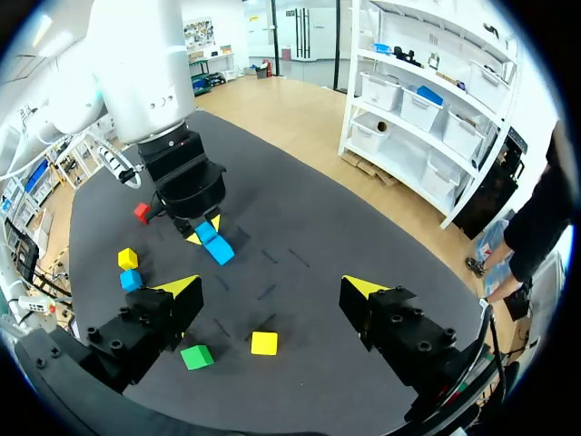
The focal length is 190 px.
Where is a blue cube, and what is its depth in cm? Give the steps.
Location: (219, 247)
Opposite edges: (212, 240), (228, 260)
Apparent size = sqrt((228 - 212)^2 + (260 - 240)^2) = 26 px
Actual size: about 4.0 cm
Distance = focal length * actual size / apparent size = 190 * 4.0 / 26 = 29.2 cm
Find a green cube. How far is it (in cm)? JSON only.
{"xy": [196, 358], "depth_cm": 17.7}
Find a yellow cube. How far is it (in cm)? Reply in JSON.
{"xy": [263, 341], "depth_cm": 19.6}
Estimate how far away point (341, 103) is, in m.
2.349
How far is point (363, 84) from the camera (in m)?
1.016
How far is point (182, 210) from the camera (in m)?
0.171
